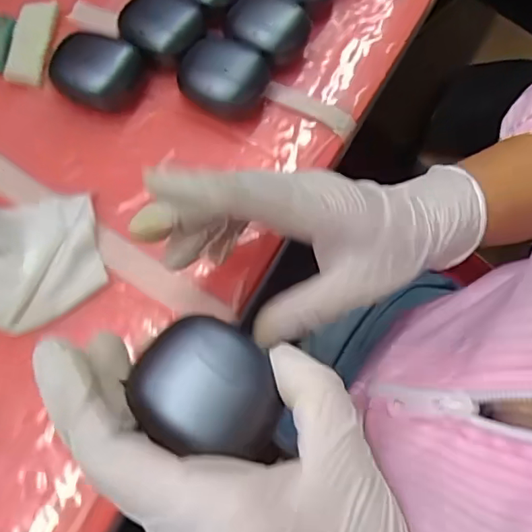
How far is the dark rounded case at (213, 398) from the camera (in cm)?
18.8
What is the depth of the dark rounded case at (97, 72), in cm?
33.9
